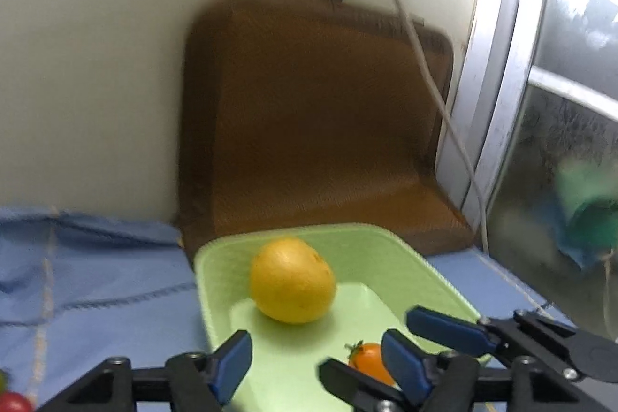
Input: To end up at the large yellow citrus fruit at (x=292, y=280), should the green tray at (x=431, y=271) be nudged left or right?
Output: Left.
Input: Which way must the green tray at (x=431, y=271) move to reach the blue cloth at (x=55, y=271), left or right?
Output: Left.
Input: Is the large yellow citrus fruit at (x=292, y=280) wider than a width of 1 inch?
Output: Yes.
